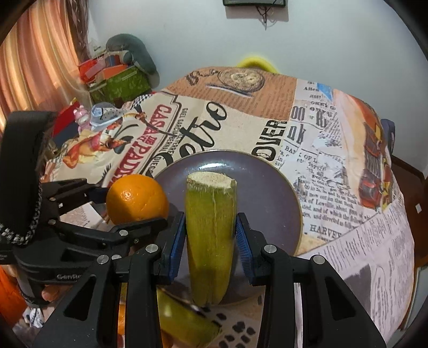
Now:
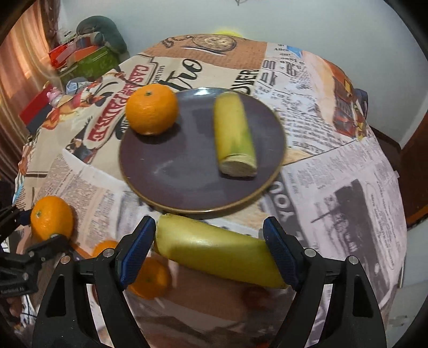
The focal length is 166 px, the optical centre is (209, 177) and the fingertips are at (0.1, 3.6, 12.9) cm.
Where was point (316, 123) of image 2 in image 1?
[340, 196]
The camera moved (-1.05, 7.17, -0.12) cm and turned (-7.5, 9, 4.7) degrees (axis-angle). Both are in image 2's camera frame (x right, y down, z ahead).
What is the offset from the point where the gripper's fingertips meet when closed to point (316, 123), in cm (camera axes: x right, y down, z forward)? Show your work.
In image 1: (340, 196)
Lens distortion: too large to triangulate
Depth by eye ≈ 20.9 cm
Right of the camera ≈ 16.6 cm
Down from the camera ≈ -8.4 cm
Offset = (right, down, depth) - fingertips = (16.6, -8.4, 20.9) - (0.1, 3.6, 12.9) = (16.5, -12.0, 8.0) cm
Would closing now pinch that exact spot? no
